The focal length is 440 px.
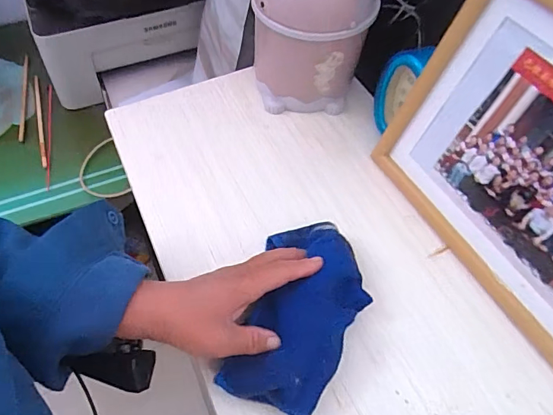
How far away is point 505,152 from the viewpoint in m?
0.411

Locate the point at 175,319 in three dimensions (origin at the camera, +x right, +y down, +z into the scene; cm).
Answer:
(-7.7, 8.3, 32.9)

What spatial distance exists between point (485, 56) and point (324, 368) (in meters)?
0.301

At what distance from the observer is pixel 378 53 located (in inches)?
24.57

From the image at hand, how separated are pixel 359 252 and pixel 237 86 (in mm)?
274

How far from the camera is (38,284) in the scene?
311 mm

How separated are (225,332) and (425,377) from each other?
0.614 ft

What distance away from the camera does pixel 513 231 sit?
0.427m

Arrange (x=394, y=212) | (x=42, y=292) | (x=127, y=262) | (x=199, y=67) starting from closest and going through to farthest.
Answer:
(x=42, y=292) < (x=127, y=262) < (x=394, y=212) < (x=199, y=67)

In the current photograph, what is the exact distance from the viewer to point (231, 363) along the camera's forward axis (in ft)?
1.203

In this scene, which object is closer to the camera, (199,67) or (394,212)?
(394,212)

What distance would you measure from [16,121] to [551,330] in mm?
819

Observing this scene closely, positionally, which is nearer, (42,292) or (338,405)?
(42,292)

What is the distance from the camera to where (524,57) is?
1.240 feet

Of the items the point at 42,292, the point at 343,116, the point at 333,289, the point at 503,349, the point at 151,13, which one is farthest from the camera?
the point at 151,13

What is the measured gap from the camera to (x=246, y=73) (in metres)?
0.603

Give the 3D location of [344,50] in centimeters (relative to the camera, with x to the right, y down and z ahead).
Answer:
(7.2, -17.4, 50.0)

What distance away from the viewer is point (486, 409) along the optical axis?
40.5 centimetres

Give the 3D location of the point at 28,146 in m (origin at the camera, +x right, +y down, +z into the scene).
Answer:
(-0.429, -0.105, 0.713)

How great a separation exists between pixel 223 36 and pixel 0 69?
50.4 cm

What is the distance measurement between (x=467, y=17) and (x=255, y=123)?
0.806ft

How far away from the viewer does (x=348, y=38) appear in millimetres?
482
